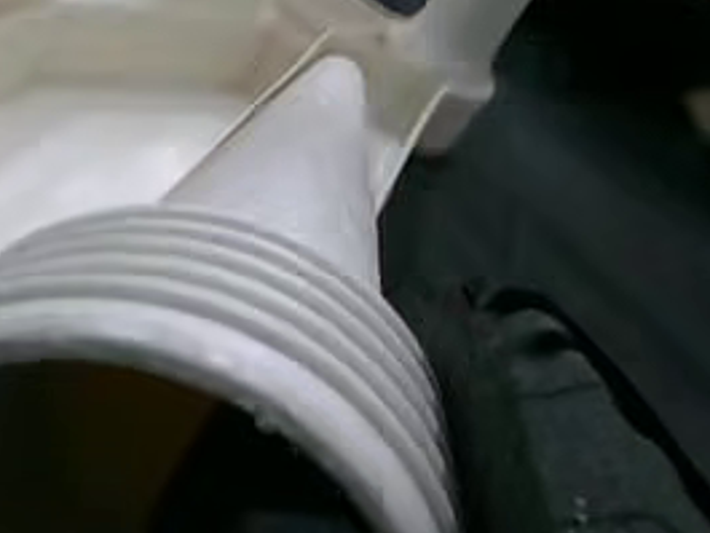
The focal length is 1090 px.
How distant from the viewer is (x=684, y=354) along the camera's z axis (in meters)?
0.420

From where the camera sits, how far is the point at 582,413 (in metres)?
0.073

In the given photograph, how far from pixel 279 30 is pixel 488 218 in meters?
0.106

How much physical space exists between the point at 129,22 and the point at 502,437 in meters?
0.273

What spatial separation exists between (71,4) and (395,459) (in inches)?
10.54

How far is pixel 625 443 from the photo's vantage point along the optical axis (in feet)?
0.235

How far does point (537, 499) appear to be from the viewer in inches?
2.59

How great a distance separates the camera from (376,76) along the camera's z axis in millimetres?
387

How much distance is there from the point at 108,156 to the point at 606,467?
25.6cm

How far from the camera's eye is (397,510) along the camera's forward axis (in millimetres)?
65

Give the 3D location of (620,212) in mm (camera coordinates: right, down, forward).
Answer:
(117, -24, 488)

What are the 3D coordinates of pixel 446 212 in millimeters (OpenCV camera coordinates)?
(33, -20, 394)

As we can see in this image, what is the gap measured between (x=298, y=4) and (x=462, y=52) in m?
0.066

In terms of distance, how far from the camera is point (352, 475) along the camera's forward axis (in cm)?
6.3

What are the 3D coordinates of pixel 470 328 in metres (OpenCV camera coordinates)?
(0.009, 0.005, 0.087)

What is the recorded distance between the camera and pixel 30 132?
11.64 inches

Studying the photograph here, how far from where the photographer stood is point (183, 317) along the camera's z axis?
0.213 ft
